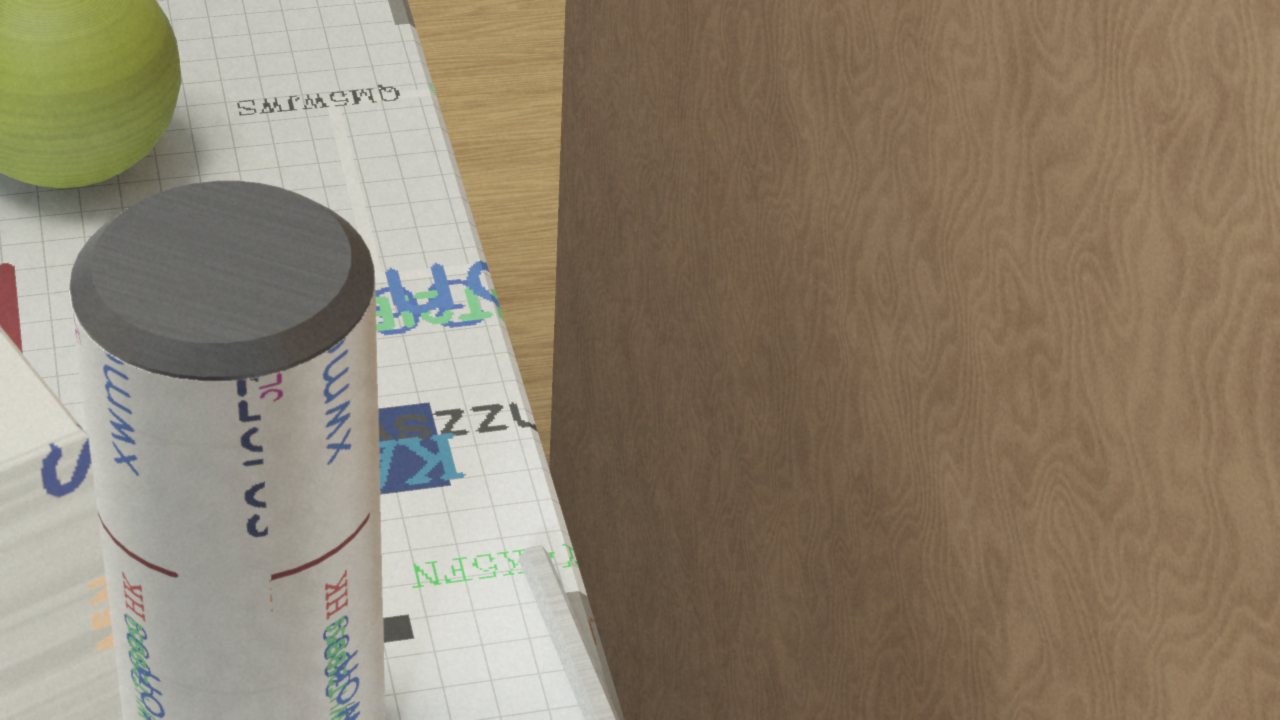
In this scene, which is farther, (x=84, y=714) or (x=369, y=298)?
(x=369, y=298)

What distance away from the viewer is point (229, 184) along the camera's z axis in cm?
47.9

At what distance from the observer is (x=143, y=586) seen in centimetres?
48.5

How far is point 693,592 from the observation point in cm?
118.9

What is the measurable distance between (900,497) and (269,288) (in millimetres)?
437

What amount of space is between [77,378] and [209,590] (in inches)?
6.75

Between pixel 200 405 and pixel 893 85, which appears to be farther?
pixel 893 85

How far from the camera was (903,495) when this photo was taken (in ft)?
2.824

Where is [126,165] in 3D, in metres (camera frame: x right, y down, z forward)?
(-0.132, -0.050, 0.680)

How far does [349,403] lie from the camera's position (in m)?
0.467

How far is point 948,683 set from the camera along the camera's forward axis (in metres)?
0.837

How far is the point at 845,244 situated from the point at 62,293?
315mm

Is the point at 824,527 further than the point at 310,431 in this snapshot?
Yes

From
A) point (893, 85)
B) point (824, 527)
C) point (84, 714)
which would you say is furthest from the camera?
point (824, 527)

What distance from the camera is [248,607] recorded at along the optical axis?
19.01 inches

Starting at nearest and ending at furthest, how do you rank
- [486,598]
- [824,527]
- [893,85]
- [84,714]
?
[84,714]
[486,598]
[893,85]
[824,527]

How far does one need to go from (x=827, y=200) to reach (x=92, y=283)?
1.571ft

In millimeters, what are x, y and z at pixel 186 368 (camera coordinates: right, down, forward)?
(-76, 1, 446)

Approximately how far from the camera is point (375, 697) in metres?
0.527

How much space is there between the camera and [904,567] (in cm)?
86.9

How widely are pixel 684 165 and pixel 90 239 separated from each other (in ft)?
2.138

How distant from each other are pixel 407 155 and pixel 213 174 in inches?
2.03

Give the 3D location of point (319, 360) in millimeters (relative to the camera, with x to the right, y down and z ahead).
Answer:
(-55, 0, 453)
